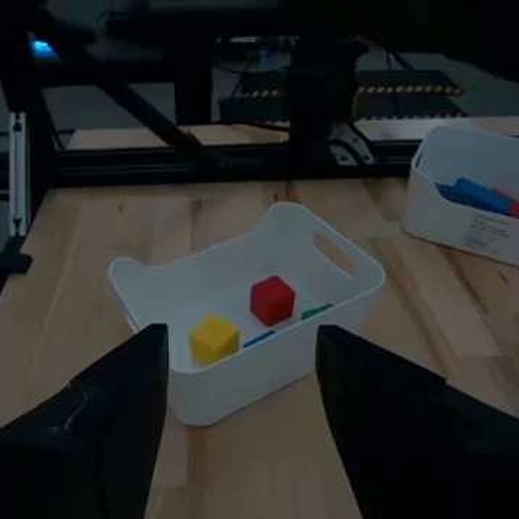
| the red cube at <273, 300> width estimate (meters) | 0.040 |
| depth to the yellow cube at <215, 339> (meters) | 0.367 |
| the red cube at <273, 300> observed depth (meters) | 0.416 |
